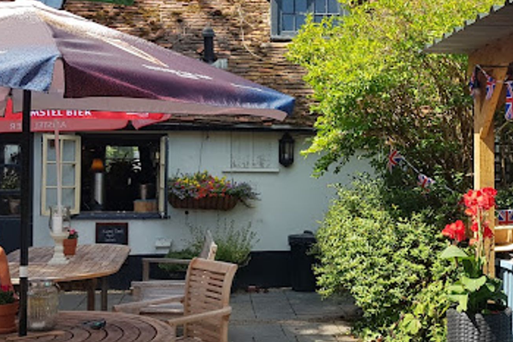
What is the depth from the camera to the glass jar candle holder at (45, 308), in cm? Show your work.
Opposite edges: (43, 279), (43, 331)
Physical size across the view: about 26.4 cm
Apparent size = 331 - 279 = 52 px
Focal length: about 780 px
Distance from the camera = focal length * physical size / apparent size = 780 * 26.4 / 52 = 396.0 cm
